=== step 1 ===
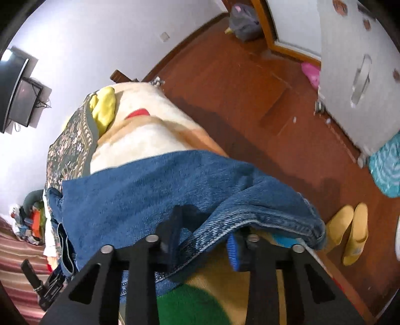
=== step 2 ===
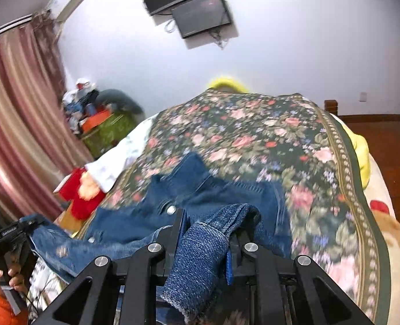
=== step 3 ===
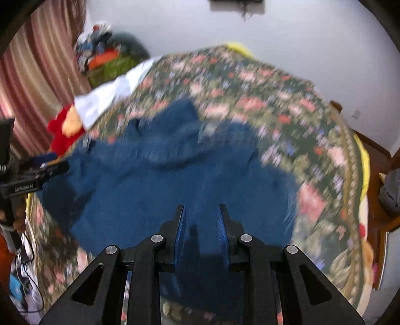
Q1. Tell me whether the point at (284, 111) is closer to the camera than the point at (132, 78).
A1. Yes

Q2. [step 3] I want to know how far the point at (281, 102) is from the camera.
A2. Approx. 11.7 inches

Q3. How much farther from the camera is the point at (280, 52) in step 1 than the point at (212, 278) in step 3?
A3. 22.5 inches

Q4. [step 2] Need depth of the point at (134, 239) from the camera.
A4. Approx. 14.2 inches

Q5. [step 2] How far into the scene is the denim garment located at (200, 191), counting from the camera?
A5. Approx. 14.4 inches

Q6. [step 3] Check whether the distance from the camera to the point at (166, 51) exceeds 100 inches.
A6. No

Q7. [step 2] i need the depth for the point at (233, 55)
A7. Approx. 46.4 inches

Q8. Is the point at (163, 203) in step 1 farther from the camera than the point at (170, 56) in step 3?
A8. No

